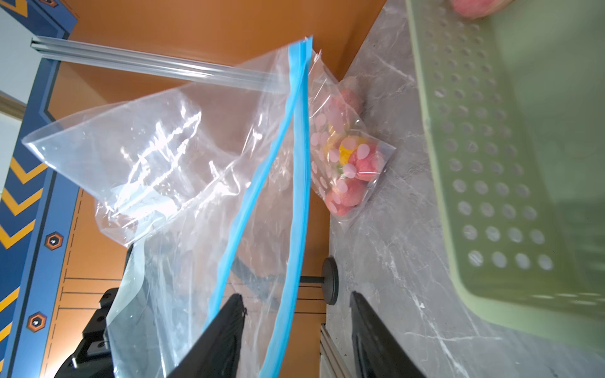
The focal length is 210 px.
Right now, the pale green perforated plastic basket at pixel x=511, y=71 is 245 mm from the gripper tips.
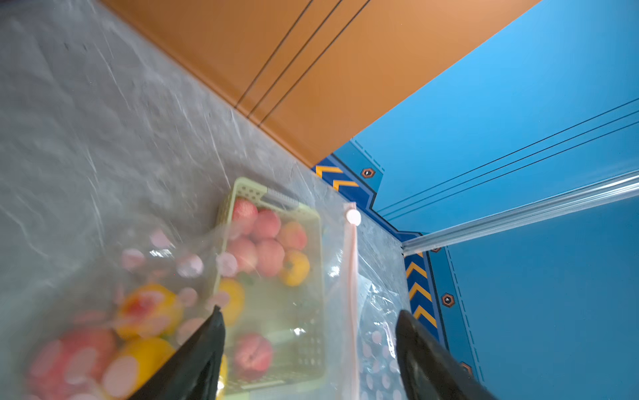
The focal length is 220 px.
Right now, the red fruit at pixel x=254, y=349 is 303 mm from the gripper tips.
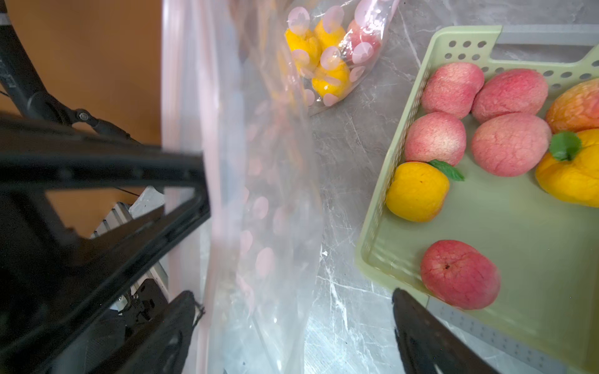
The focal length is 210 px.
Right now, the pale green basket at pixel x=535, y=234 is 286 mm from the gripper tips.
